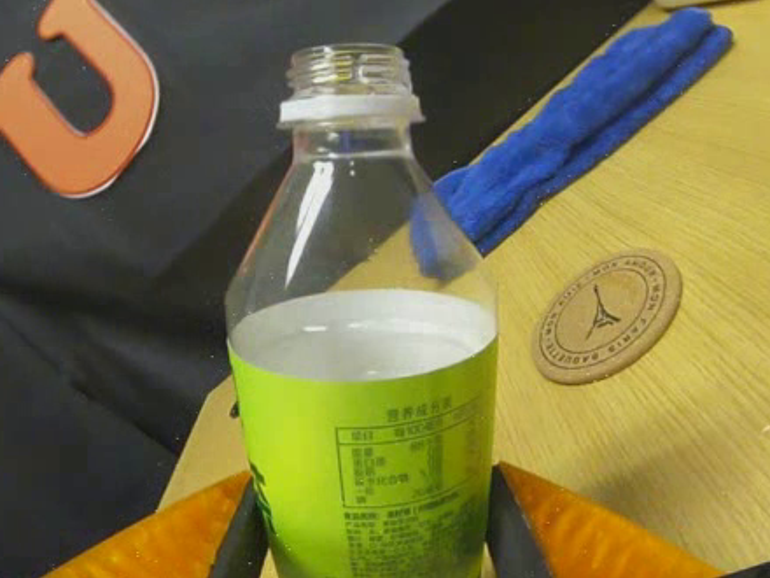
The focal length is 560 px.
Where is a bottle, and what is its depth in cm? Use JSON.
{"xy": [363, 319], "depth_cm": 9.9}
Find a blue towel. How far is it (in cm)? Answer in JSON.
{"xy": [667, 53], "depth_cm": 36.1}
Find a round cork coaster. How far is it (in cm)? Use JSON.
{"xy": [613, 310], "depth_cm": 25.2}
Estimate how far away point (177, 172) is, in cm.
67.8
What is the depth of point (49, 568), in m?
0.58
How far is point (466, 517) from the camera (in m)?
0.11
